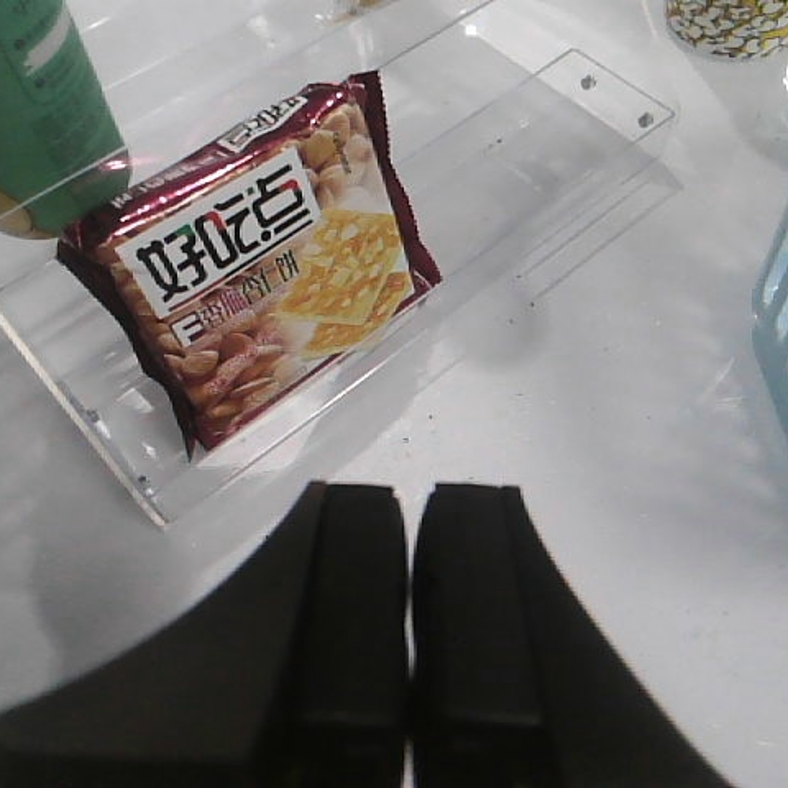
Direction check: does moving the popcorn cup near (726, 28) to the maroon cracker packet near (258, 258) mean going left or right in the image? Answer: left
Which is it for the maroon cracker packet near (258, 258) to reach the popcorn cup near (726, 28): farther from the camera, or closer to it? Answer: farther
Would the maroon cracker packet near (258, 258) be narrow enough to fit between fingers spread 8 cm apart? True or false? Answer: false
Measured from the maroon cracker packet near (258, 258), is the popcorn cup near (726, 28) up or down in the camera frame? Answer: up
